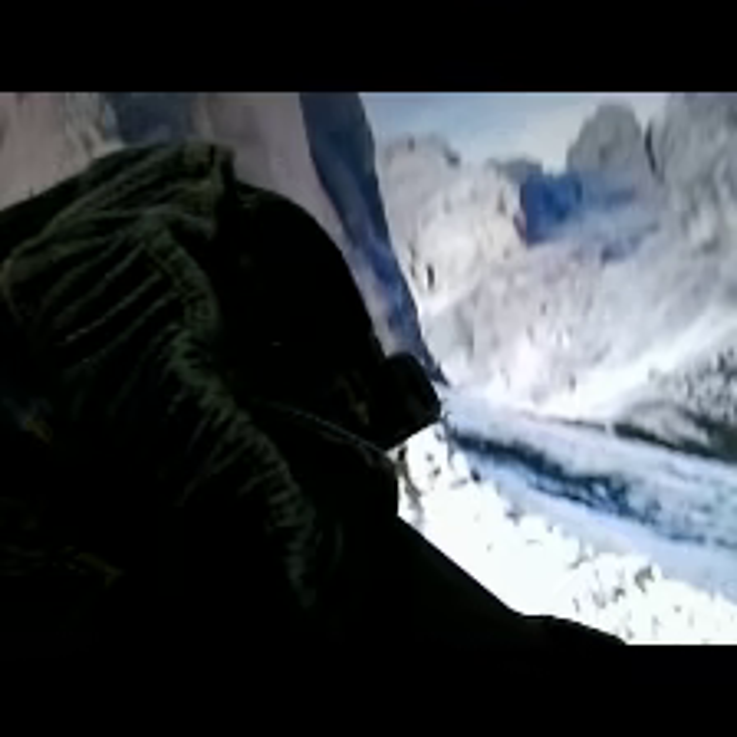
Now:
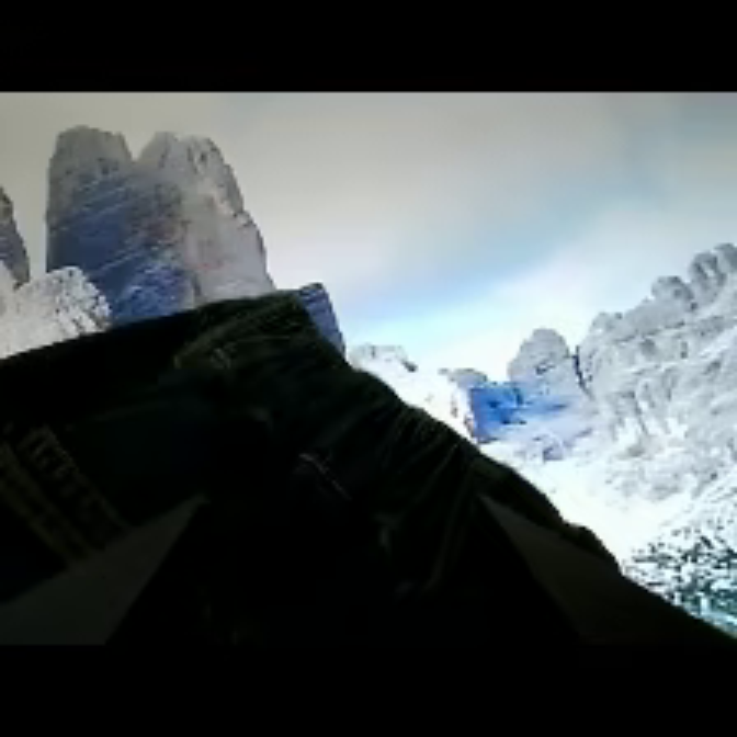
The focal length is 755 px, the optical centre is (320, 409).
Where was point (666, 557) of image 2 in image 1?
[735, 370]
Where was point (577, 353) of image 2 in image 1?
[649, 131]
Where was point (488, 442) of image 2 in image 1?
[539, 243]
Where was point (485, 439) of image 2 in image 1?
[535, 239]
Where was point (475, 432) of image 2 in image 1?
[524, 232]
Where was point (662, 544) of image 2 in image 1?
[732, 354]
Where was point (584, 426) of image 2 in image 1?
[651, 219]
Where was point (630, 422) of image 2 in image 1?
[705, 212]
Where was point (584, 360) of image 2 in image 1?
[656, 139]
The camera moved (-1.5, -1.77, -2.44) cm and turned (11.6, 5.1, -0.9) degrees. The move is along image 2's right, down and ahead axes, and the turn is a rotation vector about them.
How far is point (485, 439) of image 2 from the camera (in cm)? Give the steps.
Same point in image 1: (535, 239)
Lens distortion: small
Without the rotation = (535, 239) rotated by (-11.6, -5.1, 0.9) degrees = (461, 399)
Shift in y = 399 − 439 = -40 px
Pixels from centre = 399 − 409 = -10 px
Depth = (focal length × move down − pixels from centre × move ahead) ÷ shift = (755 × (-1.77) − (-10) × (-2.44)) ÷ (-40) = (-1336.35 − 24.4) ÷ (-40) = -1360.75 ÷ (-40) = 34.0 cm
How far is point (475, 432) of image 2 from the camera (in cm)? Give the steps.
Same point in image 1: (524, 232)
Lens distortion: small
Without the rotation = (524, 232) rotated by (-11.6, -5.1, 0.9) degrees = (450, 392)
Shift in y = 392 − 432 = -40 px
Pixels from centre = 392 − 409 = -17 px
Depth = (focal length × move down − pixels from centre × move ahead) ÷ shift = (755 × (-1.77) − (-17) × (-2.44)) ÷ (-40) = (-1336.35 − 41.48) ÷ (-40) = -1377.83 ÷ (-40) = 34.4 cm
